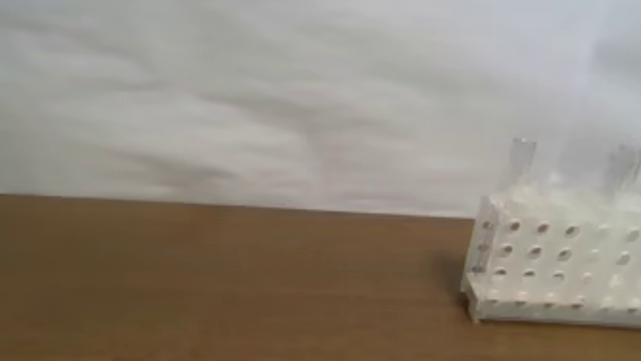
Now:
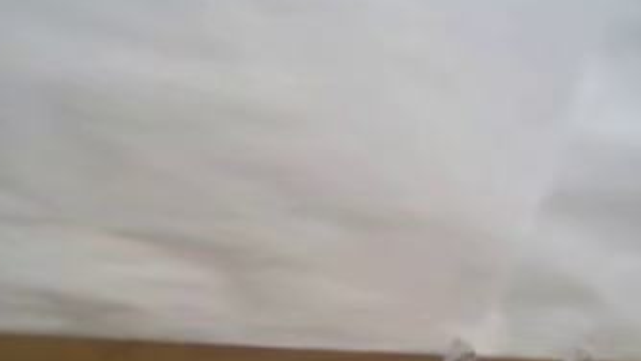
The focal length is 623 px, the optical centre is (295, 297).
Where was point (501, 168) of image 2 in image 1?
[556, 22]
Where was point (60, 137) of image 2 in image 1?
[171, 7]
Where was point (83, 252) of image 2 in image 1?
[187, 118]
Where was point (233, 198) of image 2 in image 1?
[315, 61]
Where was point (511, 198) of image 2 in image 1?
[567, 53]
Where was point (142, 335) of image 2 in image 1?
[236, 200]
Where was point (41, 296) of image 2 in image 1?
[151, 163]
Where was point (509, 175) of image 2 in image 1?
[564, 29]
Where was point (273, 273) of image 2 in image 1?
[351, 135]
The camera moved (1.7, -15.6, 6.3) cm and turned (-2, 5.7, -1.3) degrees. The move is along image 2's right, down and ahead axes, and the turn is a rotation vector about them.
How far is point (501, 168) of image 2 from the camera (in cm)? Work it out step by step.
Match in image 1: (556, 22)
Lens distortion: small
Corrected for the turn = (556, 22) rotated by (2, -5.7, 1.3) degrees = (495, 11)
Disparity in y = 11 - 168 = -157 px
Pixels from centre = 11 - 297 = -286 px
Depth = (focal length · move down - pixels from centre · move ahead) / disparity = (623 · (-15.6) - (-286) · 6.3) / (-157) = (-9718.8 - (-1801.8)) / (-157) = -7917 / (-157) = 50.4 cm
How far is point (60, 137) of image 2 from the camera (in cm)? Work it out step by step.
Match in image 1: (171, 7)
Lens distortion: small
Corrected for the turn = (171, 7) rotated by (2, -5.7, 1.3) degrees = (109, -31)
Disparity in y = -31 - 137 = -168 px
Pixels from centre = -31 - 297 = -328 px
Depth = (focal length · move down - pixels from centre · move ahead) / disparity = (623 · (-15.6) - (-328) · 6.3) / (-168) = (-9718.8 - (-2066.4)) / (-168) = -7652.4 / (-168) = 45.5 cm
